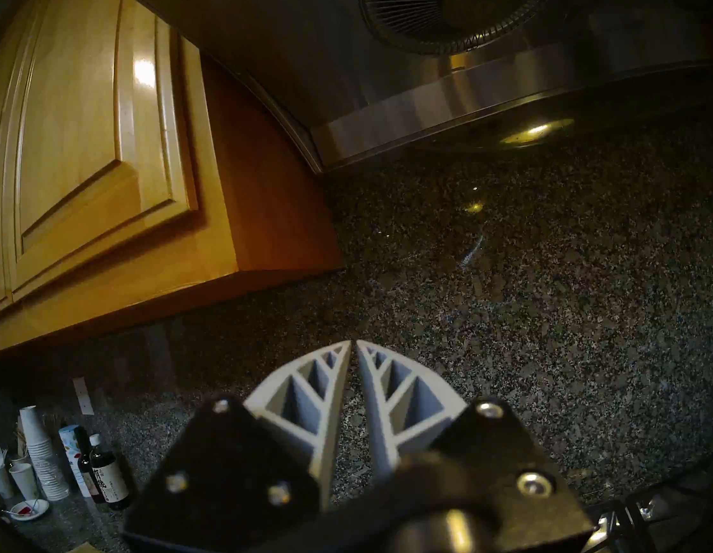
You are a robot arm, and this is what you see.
(1) Check: the surface at (273, 112) nearer than 0.7 m to camera? Write 1 for yes and 0 for no.
Solution: 1
(2) Distance of the surface at (157, 255) from the lens (metres)?
Solution: Close to 0.279 m.
(3) distance from camera to the surface at (604, 367) (metres)?
Solution: 0.411 m.
(4) how far the surface at (604, 367) from the surface at (157, 255)
Give it in metres.
Solution: That's roughly 0.589 m.
(5) Estimate the camera's range to the surface at (305, 156). Give it in metres.
Solution: Roughly 0.443 m from the viewpoint.
(6) The surface at (104, 238) is how far from the surface at (550, 198) (metres)?
Solution: ~0.556 m
(7) Is distance camera to the surface at (270, 208) smaller than 0.5 m? Write 1 for yes and 0 for no.
Solution: 1
(8) The surface at (104, 238) vs the surface at (550, 198), which is nearer the lens?
Solution: Looks like the surface at (104, 238).
